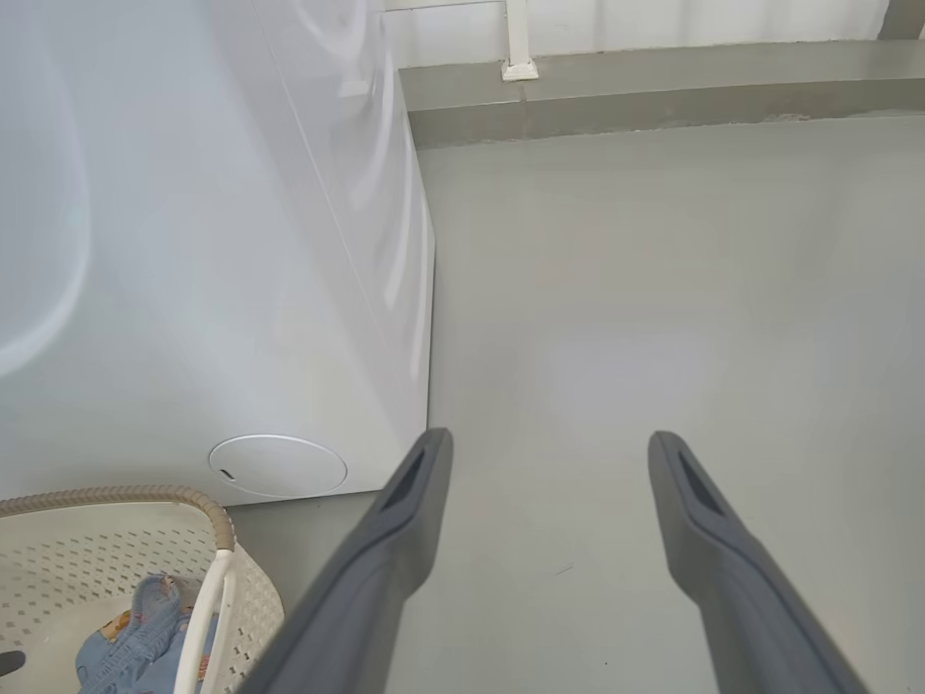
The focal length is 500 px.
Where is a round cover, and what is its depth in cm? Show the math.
Position in the image: (279, 467)
Edges: (210, 466), (346, 466)
Size in pixels = 346 - 210 = 136 px
Actual size ≈ 10.5 cm
Depth = focal length · actual size / size in pixels = 500 · 10.5 / 136 = 38.6 cm
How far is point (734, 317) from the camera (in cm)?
60.3
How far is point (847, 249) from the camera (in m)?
0.679
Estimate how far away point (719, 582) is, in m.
0.073
